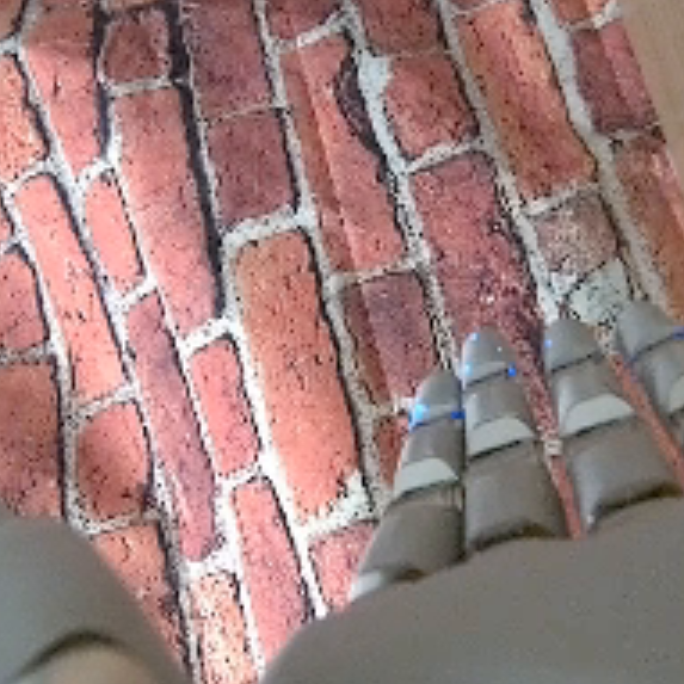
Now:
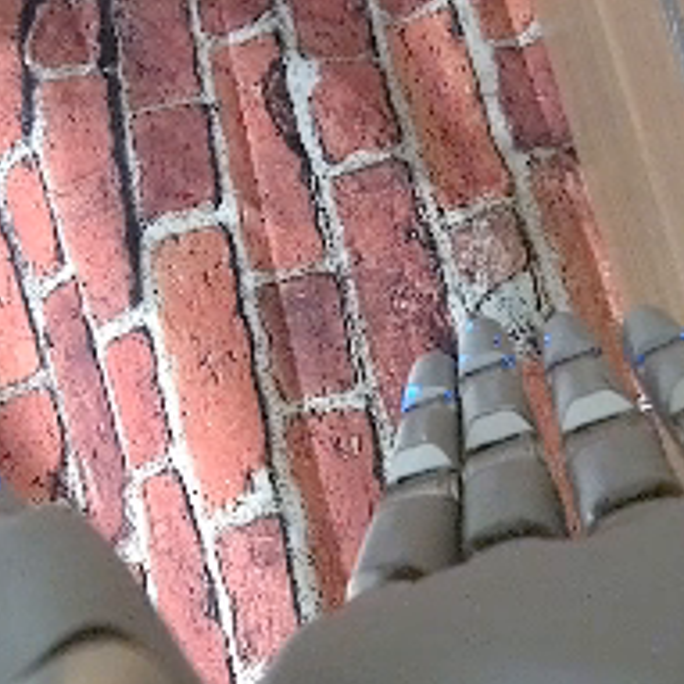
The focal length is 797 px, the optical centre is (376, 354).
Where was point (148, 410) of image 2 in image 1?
[235, 417]
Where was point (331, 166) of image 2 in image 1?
[408, 163]
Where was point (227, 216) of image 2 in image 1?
[306, 219]
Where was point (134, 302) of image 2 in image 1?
[217, 311]
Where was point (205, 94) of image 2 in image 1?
[277, 99]
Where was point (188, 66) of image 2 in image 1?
[258, 72]
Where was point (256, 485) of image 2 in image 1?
[348, 489]
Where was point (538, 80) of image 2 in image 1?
[618, 61]
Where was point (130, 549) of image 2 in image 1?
[222, 559]
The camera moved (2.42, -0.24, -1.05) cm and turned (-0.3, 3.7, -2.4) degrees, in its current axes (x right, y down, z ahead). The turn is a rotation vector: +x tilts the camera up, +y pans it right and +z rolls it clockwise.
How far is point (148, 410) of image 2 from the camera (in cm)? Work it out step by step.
Same point in image 1: (235, 417)
Lens distortion: small
Corrected for the turn = (235, 417) rotated by (0.3, -3.7, 2.4) degrees = (179, 407)
Parallax in x = 179 - 148 = 31 px
Pixels from centre = 179 - 376 = -197 px
Depth = (focal length * move right - pixels from centre * move ahead) / parallax = (797 * 2.42 - (-197) * (-1.05)) / 31 = (1928.74 - 206.85) / 31 = 1721.89 / 31 = 55.5 cm
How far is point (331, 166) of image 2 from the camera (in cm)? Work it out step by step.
Same point in image 1: (408, 163)
Lens distortion: small, but non-square pixels can throw off triangulation
Estimated depth: about 57.8 cm
